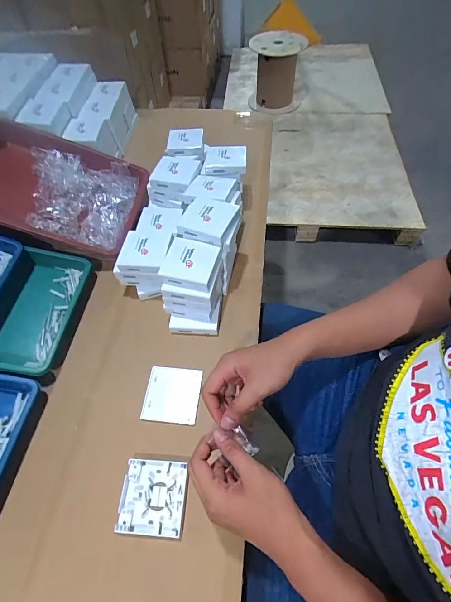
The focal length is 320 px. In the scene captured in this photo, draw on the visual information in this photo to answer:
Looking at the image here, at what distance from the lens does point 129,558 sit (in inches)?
19.05

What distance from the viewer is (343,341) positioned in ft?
1.333

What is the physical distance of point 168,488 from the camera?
43.8 centimetres

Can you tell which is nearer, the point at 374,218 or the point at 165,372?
the point at 165,372

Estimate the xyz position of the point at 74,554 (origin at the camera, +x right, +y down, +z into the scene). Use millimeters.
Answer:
(-223, 373, 466)

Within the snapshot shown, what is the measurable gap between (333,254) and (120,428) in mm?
1339

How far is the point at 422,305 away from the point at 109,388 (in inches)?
20.64

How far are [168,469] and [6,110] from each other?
2.560 ft

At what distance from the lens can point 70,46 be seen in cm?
100.2

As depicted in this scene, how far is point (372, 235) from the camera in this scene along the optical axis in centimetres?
155.4

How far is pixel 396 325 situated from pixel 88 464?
0.535 m

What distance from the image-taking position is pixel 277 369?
0.386 metres

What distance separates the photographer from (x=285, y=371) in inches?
15.21

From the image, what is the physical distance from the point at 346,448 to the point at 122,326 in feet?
1.436

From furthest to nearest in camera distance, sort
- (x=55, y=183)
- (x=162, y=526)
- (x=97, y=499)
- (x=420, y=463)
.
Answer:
1. (x=55, y=183)
2. (x=97, y=499)
3. (x=162, y=526)
4. (x=420, y=463)

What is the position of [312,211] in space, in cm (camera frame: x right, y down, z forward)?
(43.4, -45.0, 158.6)

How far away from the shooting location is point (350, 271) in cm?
156.7

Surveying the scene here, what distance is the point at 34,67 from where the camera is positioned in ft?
2.295

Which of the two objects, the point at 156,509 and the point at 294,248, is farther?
the point at 294,248

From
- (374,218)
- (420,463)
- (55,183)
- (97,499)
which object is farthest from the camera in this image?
(374,218)

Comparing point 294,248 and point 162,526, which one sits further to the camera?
point 294,248

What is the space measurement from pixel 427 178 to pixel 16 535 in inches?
95.81

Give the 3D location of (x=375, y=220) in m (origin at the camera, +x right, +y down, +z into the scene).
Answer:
(0.740, -0.399, 1.565)
